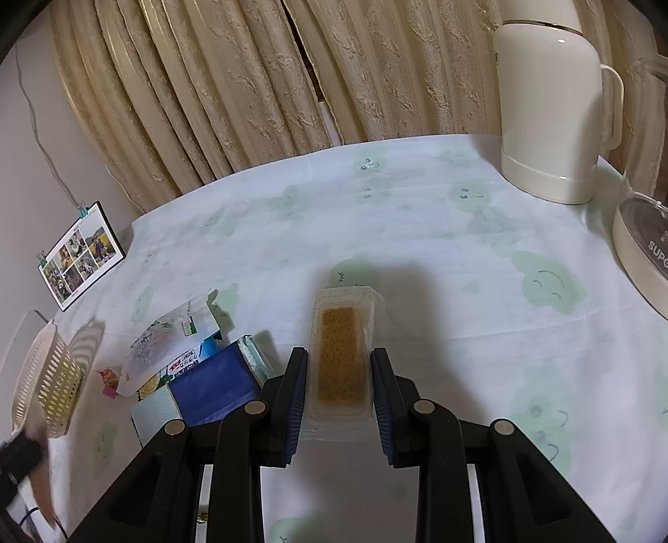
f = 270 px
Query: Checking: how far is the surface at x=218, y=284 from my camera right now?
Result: 25.6 cm
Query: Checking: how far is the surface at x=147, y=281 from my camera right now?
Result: 32.3 cm
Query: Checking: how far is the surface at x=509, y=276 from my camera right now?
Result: 16.2 cm
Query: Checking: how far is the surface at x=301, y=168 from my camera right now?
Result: 36.6 cm
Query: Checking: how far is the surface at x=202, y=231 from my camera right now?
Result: 36.4 cm
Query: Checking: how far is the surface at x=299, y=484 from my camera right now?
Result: 10.8 cm
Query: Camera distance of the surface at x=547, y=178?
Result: 19.1 cm
